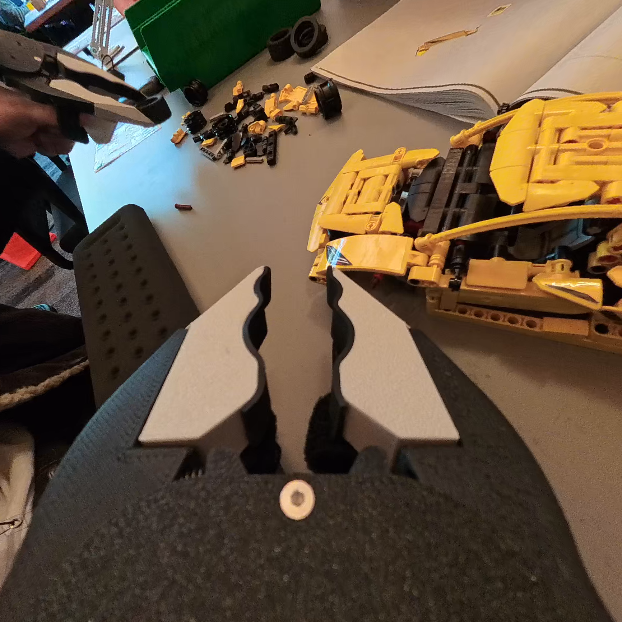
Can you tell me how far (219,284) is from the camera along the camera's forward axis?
0.831ft

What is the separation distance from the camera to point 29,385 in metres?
0.236

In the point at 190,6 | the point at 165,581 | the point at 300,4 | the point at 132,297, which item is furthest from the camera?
the point at 300,4

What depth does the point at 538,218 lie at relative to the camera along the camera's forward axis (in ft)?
0.388

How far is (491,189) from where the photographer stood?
0.161 metres

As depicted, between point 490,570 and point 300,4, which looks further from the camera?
point 300,4

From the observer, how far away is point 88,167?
1.574 ft

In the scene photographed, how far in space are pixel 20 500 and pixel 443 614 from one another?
310mm

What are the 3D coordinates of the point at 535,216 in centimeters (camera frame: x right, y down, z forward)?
(9.1, -3.9, 11.8)

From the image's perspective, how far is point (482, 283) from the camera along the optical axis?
14.0cm

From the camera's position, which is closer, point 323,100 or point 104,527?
point 104,527

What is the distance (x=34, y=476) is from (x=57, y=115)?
1.210 ft

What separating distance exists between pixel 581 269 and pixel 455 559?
15.8cm

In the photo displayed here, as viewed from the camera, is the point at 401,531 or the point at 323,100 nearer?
the point at 401,531

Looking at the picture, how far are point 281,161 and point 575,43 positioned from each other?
25.4cm

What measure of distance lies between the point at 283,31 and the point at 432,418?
22.03 inches

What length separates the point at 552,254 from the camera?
0.136m

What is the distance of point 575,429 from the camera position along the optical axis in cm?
13.8

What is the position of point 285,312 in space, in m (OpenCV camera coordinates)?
(-0.020, 0.001, 0.217)

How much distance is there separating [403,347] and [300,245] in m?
0.172

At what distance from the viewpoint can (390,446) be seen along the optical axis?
65 millimetres

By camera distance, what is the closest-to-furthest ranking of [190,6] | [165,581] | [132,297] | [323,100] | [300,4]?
1. [165,581]
2. [132,297]
3. [323,100]
4. [190,6]
5. [300,4]

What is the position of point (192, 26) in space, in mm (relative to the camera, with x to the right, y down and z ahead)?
(-168, -405, 388)
